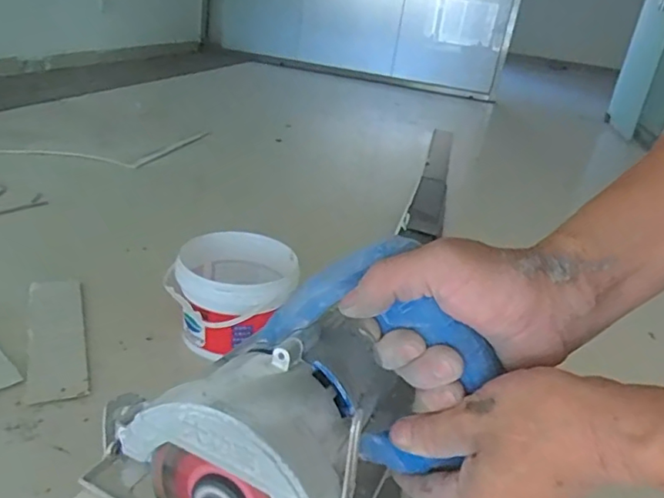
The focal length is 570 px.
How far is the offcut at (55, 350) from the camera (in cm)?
107.0
